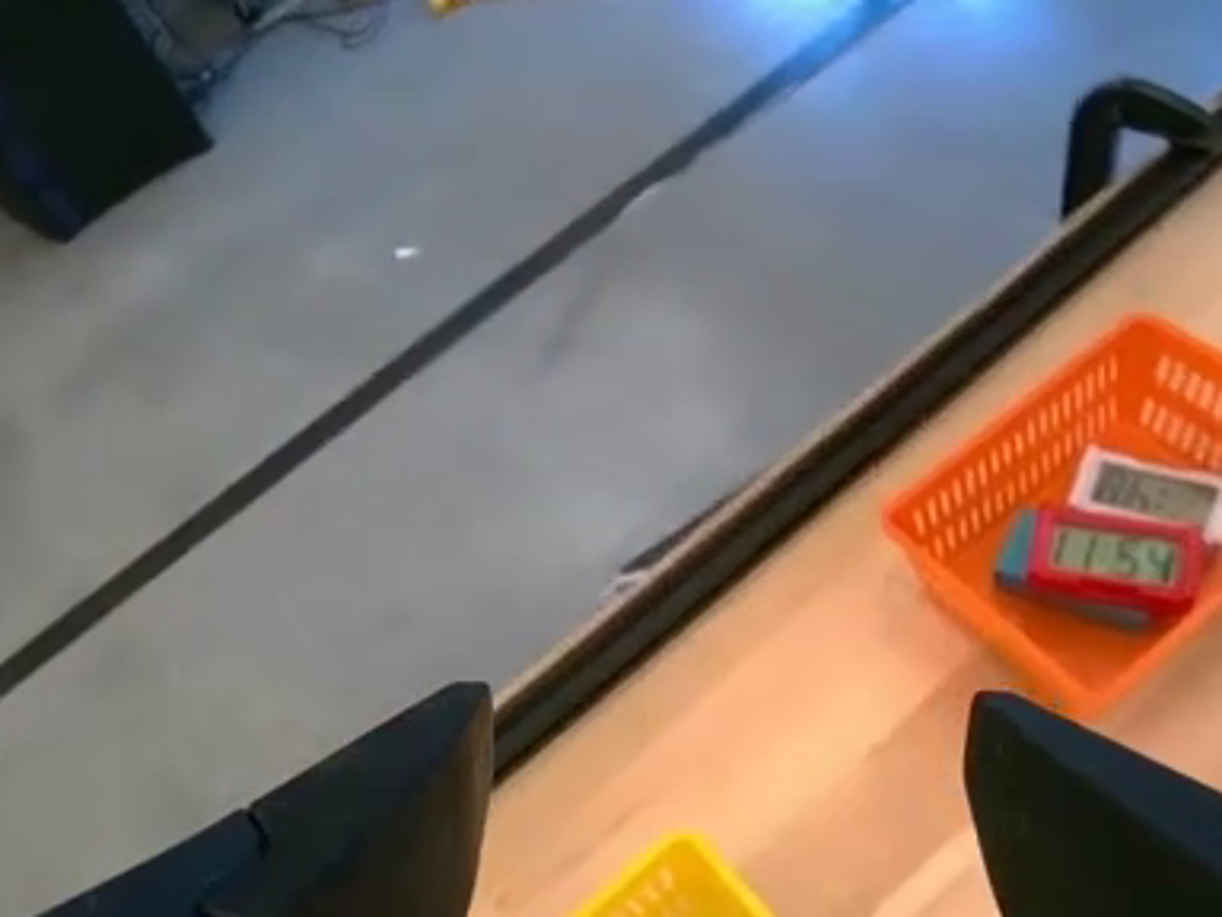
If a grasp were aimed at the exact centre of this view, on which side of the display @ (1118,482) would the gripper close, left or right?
left
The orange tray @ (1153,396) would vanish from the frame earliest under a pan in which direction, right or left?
left
